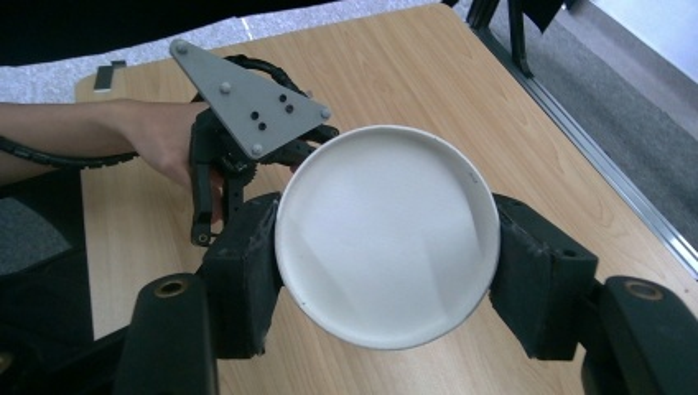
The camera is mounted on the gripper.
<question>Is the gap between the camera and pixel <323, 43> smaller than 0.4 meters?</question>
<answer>no</answer>
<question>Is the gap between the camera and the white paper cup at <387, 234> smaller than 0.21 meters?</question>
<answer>yes</answer>
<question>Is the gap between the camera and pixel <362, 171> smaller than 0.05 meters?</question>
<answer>no</answer>
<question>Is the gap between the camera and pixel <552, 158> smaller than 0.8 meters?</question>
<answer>yes</answer>
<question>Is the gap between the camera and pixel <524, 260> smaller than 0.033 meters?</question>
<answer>no</answer>
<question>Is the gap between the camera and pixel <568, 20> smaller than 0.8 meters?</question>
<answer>no</answer>
